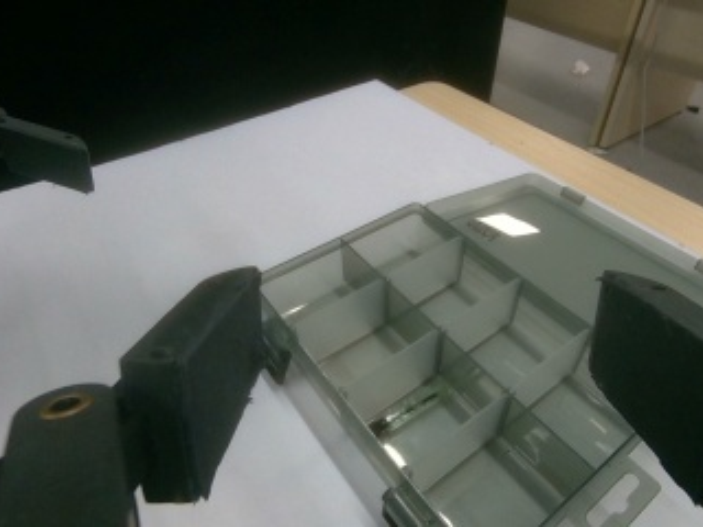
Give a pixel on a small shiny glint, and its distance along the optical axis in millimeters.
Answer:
[409,413], 258 millimeters

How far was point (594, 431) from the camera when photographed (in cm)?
24.4

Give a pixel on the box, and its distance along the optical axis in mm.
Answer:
(436, 330), 246 mm

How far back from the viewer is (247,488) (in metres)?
0.237

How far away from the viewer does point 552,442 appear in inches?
8.09

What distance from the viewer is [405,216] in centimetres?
33.2

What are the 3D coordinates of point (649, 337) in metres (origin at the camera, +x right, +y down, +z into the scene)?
(0.052, 0.013, 0.079)

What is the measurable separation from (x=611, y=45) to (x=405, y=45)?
1.224 metres

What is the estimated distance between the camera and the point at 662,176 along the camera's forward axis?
1.529 meters

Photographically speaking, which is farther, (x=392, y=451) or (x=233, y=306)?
(x=392, y=451)

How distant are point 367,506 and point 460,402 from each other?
73mm

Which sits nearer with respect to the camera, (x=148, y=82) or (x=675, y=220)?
(x=675, y=220)

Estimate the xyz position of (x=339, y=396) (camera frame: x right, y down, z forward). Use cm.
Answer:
(-0.5, 6.2, 22.4)

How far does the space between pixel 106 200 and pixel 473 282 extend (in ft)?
1.057

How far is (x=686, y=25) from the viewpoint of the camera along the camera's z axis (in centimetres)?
131.7

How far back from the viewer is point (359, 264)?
0.299 metres

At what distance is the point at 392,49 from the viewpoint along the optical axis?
0.694m

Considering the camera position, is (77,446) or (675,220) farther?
(675,220)

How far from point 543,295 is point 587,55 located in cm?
260.4
